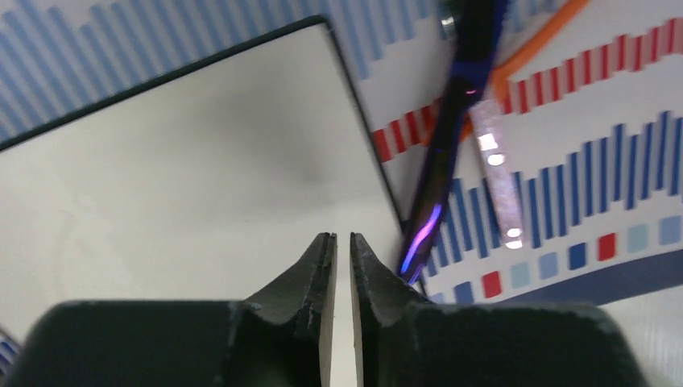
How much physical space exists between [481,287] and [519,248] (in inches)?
1.24

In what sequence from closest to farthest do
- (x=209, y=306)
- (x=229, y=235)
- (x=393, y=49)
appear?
(x=209, y=306), (x=393, y=49), (x=229, y=235)

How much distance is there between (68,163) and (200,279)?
84 mm

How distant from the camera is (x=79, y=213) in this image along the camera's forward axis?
178 mm

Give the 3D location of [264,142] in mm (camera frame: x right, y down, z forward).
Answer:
(-34, -22, 169)

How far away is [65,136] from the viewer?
162 millimetres

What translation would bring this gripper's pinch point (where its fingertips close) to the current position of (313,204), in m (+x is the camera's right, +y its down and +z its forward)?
(-0.010, -0.011, 0.033)

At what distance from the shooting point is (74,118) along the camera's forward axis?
0.527ft

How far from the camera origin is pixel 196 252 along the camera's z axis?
0.618ft

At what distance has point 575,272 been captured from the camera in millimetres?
208

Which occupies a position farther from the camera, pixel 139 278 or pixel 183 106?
pixel 139 278

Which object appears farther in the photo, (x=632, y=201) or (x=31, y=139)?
(x=632, y=201)

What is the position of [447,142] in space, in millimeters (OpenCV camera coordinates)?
(50, -21, 159)

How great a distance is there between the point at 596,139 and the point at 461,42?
92 millimetres

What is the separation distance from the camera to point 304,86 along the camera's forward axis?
0.528 ft

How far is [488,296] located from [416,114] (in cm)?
12.0

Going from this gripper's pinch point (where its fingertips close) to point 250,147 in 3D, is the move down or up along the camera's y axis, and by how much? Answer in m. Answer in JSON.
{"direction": "up", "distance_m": 0.038}

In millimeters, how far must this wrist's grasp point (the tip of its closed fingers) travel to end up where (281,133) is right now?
54

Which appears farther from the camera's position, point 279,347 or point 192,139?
point 192,139

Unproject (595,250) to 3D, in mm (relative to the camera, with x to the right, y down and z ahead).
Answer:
(153, 36, 203)

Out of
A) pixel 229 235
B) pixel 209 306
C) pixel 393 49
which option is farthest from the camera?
pixel 229 235

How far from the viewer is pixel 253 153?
0.561 ft

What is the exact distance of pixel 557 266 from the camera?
20.5cm

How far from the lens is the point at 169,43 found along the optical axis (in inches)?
5.94

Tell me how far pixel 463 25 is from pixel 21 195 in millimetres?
216

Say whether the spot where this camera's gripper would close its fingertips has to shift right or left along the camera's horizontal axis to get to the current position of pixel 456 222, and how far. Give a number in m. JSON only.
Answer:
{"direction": "right", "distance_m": 0.066}

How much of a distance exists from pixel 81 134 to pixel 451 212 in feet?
0.590
